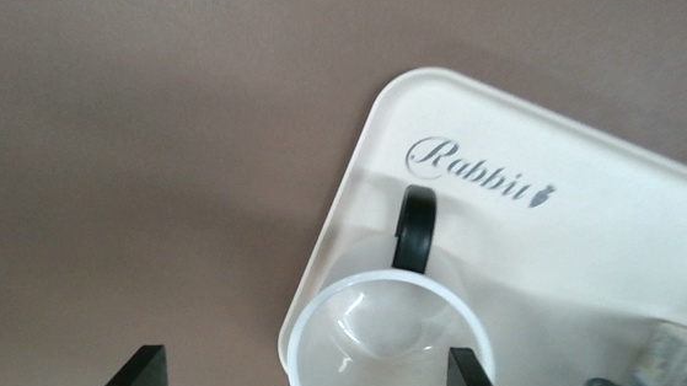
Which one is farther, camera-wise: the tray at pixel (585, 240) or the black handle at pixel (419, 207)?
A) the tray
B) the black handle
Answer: A
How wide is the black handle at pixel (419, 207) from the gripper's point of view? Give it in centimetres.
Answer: 1.7 centimetres
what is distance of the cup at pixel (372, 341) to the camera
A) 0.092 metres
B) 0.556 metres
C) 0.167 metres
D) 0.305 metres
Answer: D
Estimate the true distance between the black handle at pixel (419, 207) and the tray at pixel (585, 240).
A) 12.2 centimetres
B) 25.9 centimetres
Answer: A
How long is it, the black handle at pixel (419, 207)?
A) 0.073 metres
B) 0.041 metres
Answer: B
